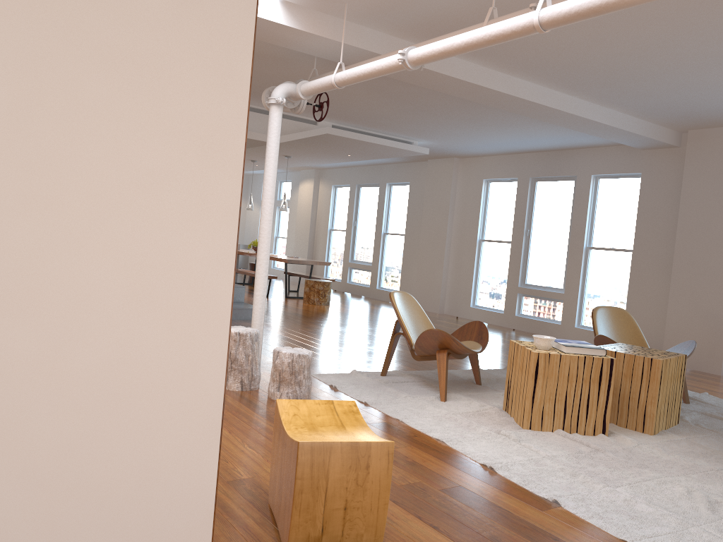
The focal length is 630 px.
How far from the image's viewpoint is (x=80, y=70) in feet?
3.89

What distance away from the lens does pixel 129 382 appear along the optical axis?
1.29m

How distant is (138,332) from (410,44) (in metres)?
4.45

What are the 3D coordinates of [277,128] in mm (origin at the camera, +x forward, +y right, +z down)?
(4830, -651, -1098)

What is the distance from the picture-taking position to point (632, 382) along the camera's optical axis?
4297 millimetres

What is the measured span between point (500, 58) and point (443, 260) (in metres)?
5.70

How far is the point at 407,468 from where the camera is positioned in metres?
3.15

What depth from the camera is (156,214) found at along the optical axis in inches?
50.8

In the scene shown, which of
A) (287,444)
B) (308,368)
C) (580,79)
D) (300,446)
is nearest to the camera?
(300,446)

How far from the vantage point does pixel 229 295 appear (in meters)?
1.40

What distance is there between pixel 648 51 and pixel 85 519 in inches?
199

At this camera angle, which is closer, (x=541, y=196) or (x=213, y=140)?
(x=213, y=140)

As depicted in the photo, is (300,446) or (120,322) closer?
(120,322)

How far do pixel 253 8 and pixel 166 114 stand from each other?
315 millimetres

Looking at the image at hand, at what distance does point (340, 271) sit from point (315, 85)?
931 cm

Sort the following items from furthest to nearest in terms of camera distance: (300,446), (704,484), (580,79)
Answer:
(580,79) > (704,484) > (300,446)

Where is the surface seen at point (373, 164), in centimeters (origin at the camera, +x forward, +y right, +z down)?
(1266, 25, -216)

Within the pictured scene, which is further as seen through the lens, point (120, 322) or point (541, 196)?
point (541, 196)

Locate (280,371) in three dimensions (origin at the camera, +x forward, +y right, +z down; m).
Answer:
(4.21, -0.54, 0.68)

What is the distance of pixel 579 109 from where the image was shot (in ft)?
21.3

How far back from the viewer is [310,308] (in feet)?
32.5

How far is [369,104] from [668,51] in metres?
3.31

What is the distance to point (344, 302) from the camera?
37.1ft
